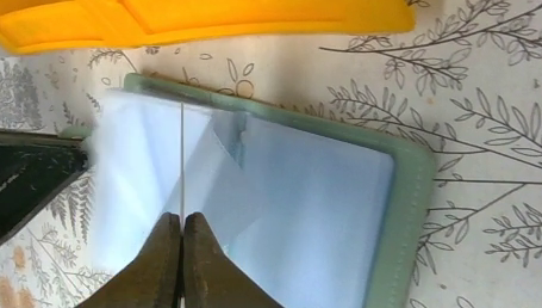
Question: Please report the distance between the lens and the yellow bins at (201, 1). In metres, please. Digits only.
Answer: 0.178

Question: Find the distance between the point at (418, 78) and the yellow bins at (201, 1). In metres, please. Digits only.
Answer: 0.077

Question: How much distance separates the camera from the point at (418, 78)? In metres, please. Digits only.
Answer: 0.180

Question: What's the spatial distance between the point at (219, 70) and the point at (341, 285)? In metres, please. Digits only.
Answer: 0.105

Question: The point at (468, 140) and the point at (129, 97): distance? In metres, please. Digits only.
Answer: 0.156

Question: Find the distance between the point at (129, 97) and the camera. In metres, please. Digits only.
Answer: 0.253

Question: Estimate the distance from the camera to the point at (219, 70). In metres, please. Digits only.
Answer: 0.233

